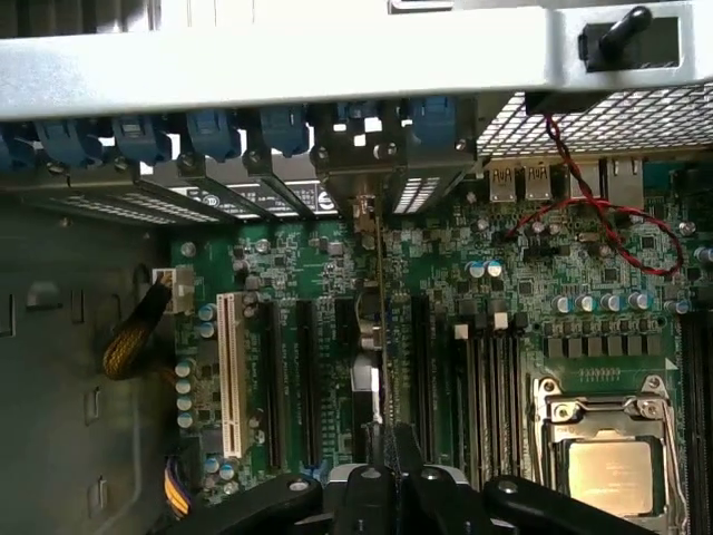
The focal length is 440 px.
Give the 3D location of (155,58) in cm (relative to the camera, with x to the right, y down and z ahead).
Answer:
(-4.1, -4.4, 8.9)

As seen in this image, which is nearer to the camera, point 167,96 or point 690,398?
point 167,96

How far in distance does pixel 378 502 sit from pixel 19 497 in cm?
13.0

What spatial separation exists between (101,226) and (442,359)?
0.179 m

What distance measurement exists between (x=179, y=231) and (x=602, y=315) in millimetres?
235

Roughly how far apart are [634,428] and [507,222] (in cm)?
12.7

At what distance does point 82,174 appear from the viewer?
0.132 meters

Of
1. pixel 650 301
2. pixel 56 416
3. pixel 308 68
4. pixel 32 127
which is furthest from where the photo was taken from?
pixel 650 301

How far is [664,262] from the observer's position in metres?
0.234

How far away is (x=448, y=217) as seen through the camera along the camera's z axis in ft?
0.781

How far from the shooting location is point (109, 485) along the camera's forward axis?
7.54 inches

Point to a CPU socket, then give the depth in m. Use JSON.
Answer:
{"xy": [607, 456], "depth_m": 0.228}

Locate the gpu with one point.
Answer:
(381, 334)

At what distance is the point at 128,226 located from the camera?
0.215m

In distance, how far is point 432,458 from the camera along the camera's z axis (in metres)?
0.235

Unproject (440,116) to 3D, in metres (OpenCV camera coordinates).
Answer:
(0.022, -0.041, 0.114)

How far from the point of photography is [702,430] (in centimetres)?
23.1

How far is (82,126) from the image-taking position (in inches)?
4.74

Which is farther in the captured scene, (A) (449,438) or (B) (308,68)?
(A) (449,438)
